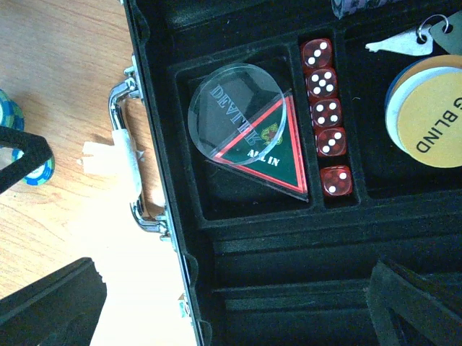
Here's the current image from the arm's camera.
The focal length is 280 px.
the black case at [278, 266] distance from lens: 18.7 cm.
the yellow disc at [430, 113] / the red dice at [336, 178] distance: 5.6 cm.
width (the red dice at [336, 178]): 1.6 cm.
